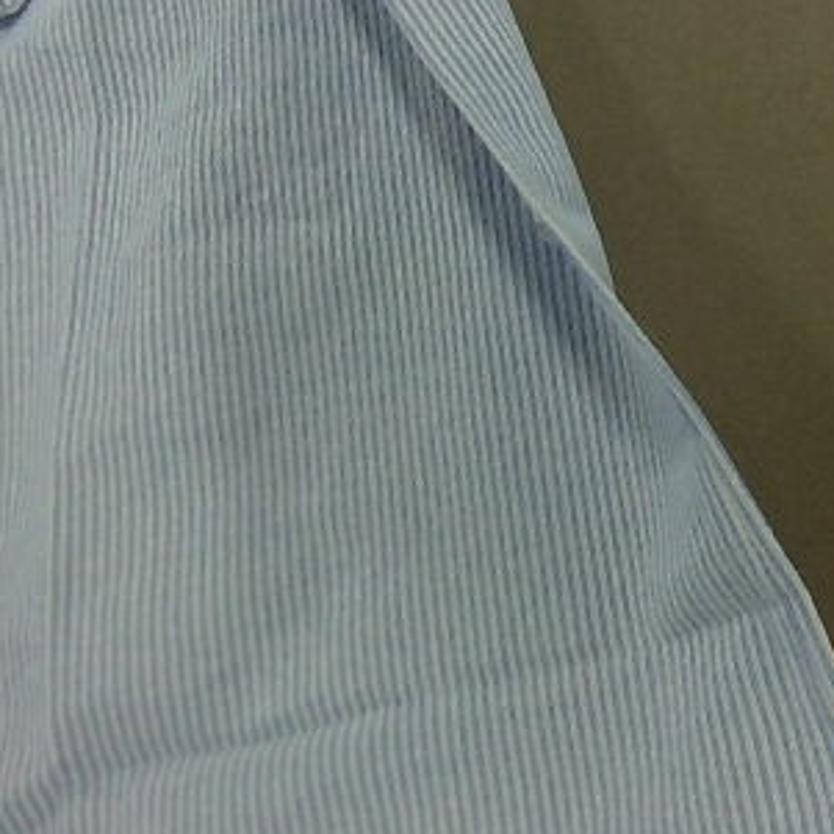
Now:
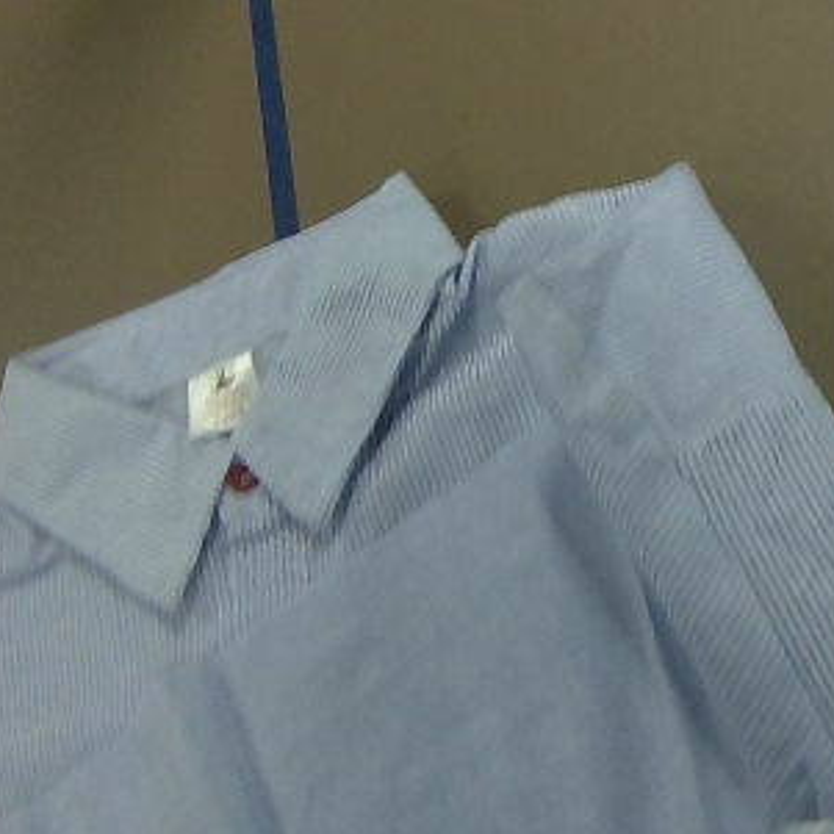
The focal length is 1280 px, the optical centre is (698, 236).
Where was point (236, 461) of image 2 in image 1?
out of view
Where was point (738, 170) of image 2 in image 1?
out of view
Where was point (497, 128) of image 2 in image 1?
out of view
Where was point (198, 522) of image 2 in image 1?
out of view
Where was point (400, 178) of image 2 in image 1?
out of view
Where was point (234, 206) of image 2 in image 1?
out of view
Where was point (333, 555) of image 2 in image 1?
out of view
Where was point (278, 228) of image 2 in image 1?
out of view
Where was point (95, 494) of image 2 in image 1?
out of view
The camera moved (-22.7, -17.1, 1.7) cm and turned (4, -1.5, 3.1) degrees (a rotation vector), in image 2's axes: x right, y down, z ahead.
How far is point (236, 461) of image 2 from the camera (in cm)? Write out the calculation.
Match in image 1: out of view, so can't triangulate
Depth by eye ≈ 42.8 cm
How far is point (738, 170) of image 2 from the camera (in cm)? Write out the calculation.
Match in image 1: out of view, so can't triangulate
Depth by eye ≈ 42.3 cm
